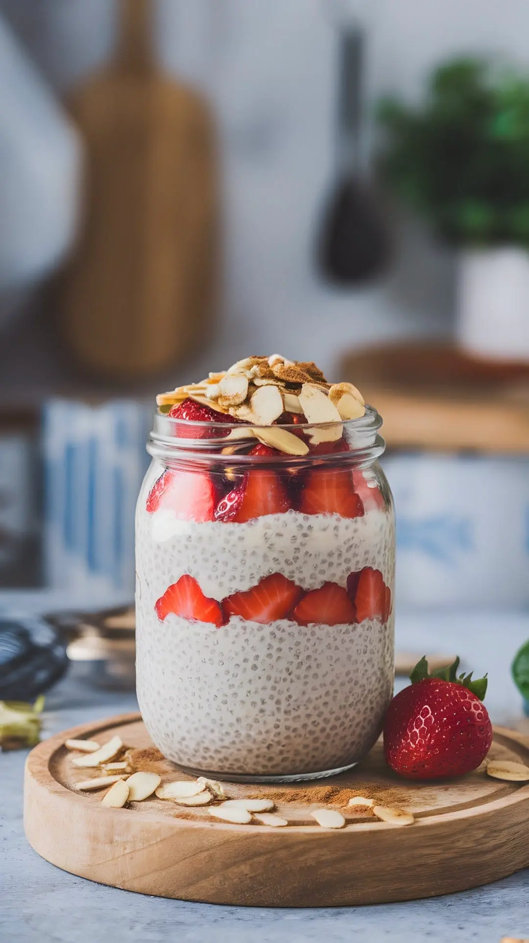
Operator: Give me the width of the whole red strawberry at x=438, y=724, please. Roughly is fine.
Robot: The whole red strawberry at x=438, y=724 is roughly 4 cm across.
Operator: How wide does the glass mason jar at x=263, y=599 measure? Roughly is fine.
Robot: The true width of the glass mason jar at x=263, y=599 is 8 cm.
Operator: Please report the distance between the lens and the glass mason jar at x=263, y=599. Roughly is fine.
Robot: From the viewpoint of this photo, the glass mason jar at x=263, y=599 is 54 cm away.
